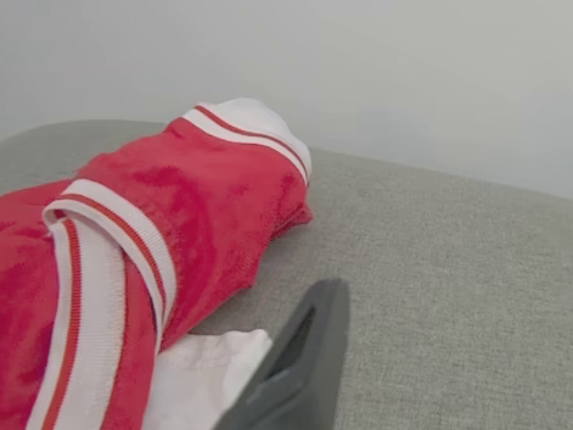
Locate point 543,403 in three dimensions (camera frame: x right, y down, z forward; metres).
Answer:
(0.112, 0.086, 0.253)

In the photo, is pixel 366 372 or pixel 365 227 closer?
pixel 366 372

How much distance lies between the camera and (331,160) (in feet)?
1.517

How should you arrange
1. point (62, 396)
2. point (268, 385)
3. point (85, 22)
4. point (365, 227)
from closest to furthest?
point (268, 385) → point (62, 396) → point (365, 227) → point (85, 22)

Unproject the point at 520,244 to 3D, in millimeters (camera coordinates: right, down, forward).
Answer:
(145, 19, 362)

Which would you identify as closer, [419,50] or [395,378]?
[395,378]

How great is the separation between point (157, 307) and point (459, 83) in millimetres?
425

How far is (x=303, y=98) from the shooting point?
0.641m

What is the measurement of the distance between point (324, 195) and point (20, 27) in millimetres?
442

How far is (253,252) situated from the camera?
11.05 inches

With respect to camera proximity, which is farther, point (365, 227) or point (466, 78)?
point (466, 78)

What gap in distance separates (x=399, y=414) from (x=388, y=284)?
0.287 ft

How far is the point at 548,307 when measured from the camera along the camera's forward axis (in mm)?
308

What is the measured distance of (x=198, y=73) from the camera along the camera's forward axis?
0.664 metres

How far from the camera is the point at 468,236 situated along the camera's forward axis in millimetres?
369

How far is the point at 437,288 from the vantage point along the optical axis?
32.3cm

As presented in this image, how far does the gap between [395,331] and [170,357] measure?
0.100 meters

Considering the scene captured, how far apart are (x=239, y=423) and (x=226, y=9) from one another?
0.586m

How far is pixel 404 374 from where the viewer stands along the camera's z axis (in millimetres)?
272

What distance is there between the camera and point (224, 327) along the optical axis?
0.303 metres

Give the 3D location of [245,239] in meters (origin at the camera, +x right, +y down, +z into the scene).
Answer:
(-0.017, 0.010, 0.278)

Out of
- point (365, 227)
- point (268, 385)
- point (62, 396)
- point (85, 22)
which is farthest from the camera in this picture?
point (85, 22)

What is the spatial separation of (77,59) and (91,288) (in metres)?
0.502
